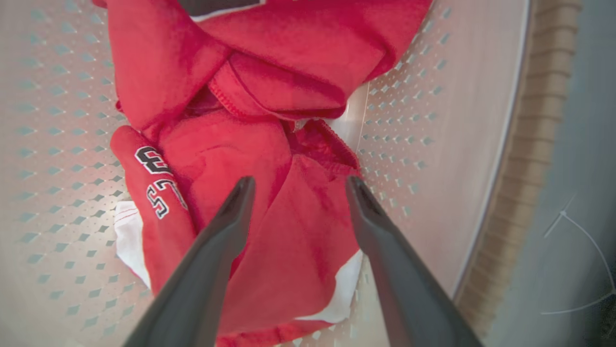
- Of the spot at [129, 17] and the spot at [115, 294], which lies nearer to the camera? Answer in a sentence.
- Comparing how far the spot at [129, 17] and the spot at [115, 294] are from the camera, the nearer is the spot at [129, 17].
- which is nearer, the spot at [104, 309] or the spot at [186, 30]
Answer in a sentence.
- Comparing how far the spot at [104, 309] and the spot at [186, 30] are from the camera, the nearer is the spot at [186, 30].
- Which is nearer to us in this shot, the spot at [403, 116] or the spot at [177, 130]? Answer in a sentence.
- From the camera's viewpoint, the closer of the spot at [403, 116] and the spot at [177, 130] is the spot at [403, 116].
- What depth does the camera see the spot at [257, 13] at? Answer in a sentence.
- Relative to the camera, the spot at [257, 13] sits at a depth of 10.8 centimeters.
